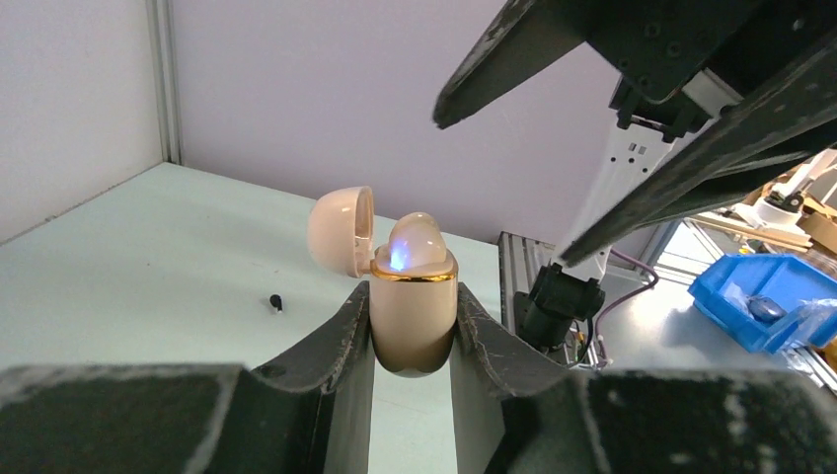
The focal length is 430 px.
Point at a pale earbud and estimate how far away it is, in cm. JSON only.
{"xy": [411, 269], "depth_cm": 10.1}
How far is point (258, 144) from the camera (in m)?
0.883
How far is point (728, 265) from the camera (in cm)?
79.6
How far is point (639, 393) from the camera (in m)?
0.033
